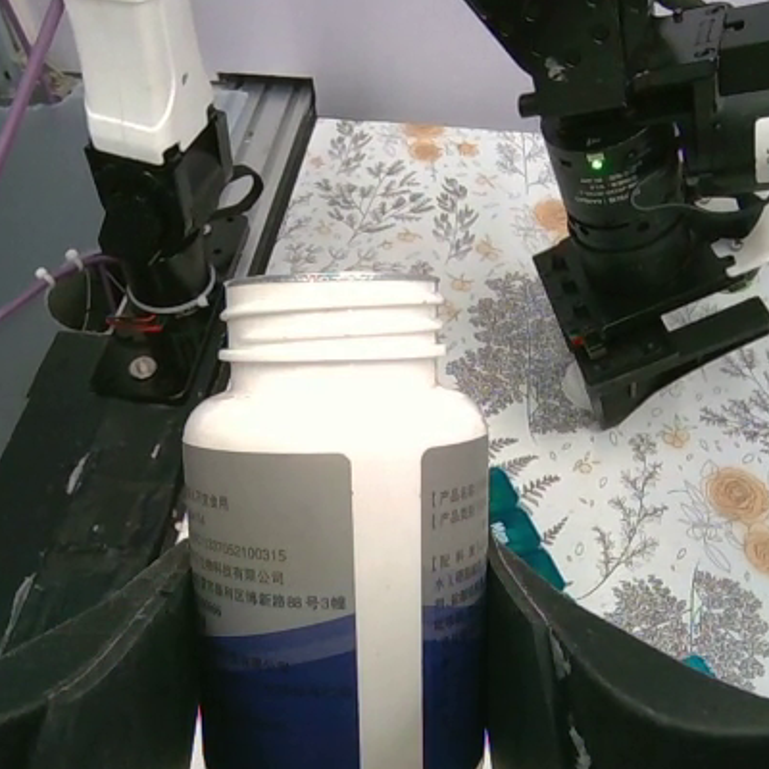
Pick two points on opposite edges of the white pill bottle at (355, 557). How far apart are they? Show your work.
Actual size ≈ 4.5 cm
Edges: (193, 557), (485, 557)
Apparent size = 485 − 193 = 292 px
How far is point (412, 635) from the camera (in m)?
0.109
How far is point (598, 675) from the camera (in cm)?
8.1
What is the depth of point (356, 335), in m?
0.107
